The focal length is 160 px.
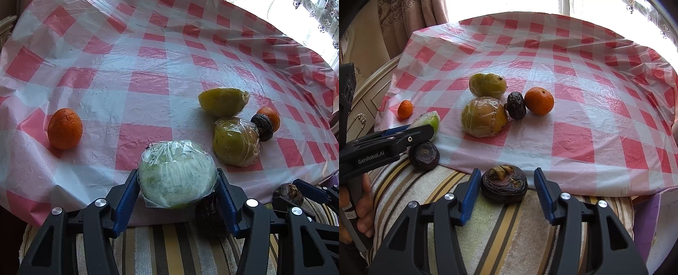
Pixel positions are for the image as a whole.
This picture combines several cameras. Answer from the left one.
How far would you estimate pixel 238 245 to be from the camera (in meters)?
0.096

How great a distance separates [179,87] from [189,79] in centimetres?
3.8

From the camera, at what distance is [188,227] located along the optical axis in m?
0.113

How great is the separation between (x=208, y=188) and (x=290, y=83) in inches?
23.69

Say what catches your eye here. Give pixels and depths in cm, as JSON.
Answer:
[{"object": "pale green fruit", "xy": [176, 177], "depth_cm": 10.5}, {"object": "oranges", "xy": [64, 128], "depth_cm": 11.6}]

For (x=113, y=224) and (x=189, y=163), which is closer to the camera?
(x=113, y=224)

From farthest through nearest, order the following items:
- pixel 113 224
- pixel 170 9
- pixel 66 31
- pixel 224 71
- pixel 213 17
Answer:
pixel 213 17
pixel 170 9
pixel 224 71
pixel 66 31
pixel 113 224

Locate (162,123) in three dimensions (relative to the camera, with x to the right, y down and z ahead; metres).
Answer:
(-0.009, -0.016, 0.179)

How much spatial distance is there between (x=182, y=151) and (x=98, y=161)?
0.258 ft

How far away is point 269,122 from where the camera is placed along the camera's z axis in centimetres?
17.2

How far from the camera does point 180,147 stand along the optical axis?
0.127m

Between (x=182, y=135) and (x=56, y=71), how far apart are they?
0.227 m

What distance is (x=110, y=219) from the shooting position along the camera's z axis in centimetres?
6.8

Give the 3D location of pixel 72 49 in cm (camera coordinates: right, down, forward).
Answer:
(-18.7, -16.5, 22.2)

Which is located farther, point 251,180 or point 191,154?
point 251,180

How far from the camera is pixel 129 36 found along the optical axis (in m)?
0.322

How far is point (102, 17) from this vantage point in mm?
259

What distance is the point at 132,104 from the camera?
18.8cm
